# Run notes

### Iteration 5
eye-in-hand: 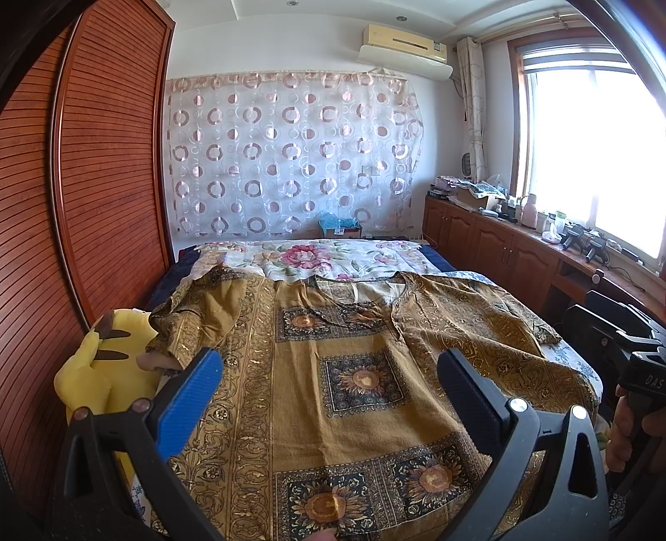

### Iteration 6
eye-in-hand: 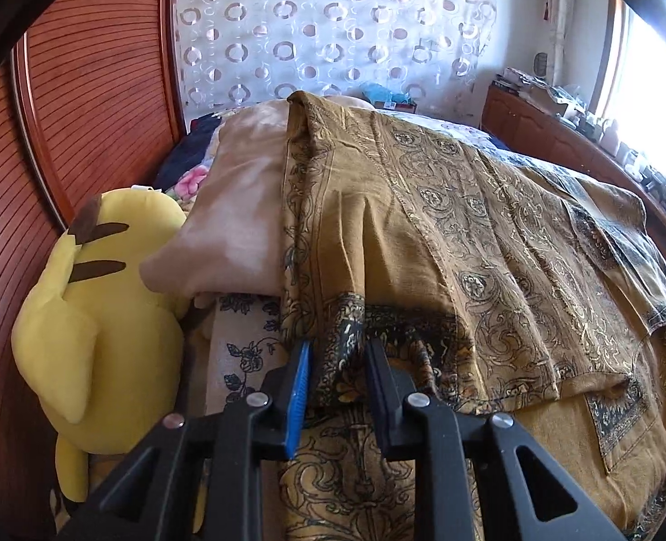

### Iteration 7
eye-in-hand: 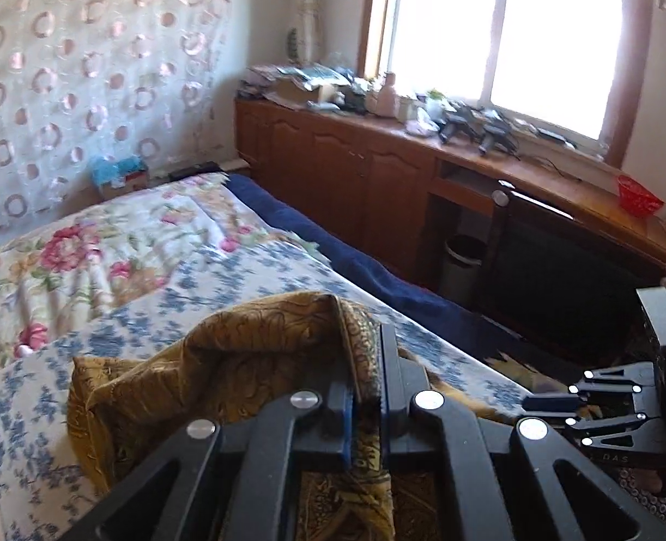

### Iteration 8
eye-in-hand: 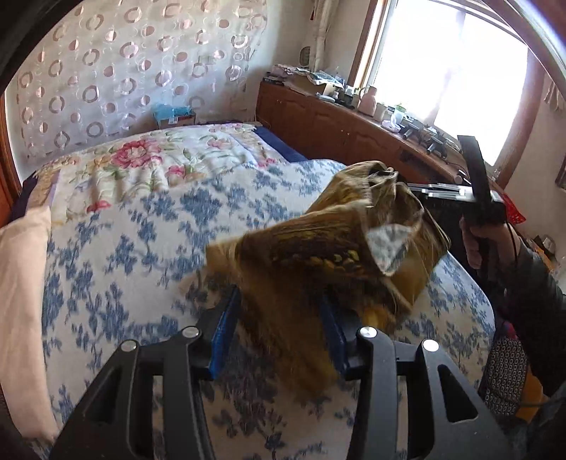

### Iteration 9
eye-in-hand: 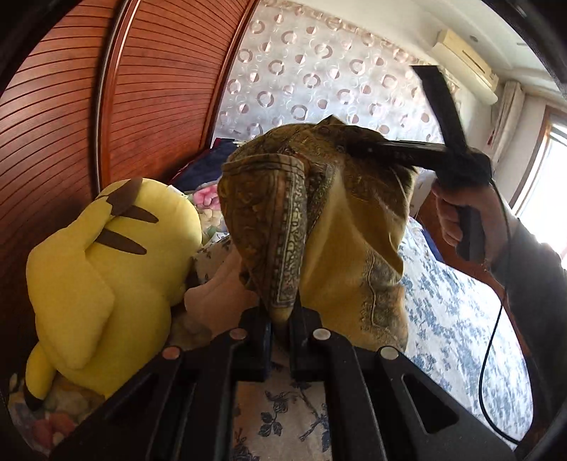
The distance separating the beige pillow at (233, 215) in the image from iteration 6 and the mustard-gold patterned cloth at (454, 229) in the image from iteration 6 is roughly 14.3 cm.
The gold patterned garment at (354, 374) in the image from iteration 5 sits 30.4 cm from the camera.
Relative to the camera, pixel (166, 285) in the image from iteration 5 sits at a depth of 88.7 cm.
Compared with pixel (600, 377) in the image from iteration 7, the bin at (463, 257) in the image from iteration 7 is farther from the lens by 126.3 cm.
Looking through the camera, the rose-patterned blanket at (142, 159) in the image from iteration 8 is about 77.8 cm away.
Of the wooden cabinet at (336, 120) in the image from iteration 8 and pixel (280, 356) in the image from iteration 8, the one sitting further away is the wooden cabinet at (336, 120) in the image from iteration 8.
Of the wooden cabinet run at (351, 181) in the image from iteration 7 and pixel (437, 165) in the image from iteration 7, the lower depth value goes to pixel (437, 165) in the image from iteration 7.
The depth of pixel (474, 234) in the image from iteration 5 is 166.7 cm.
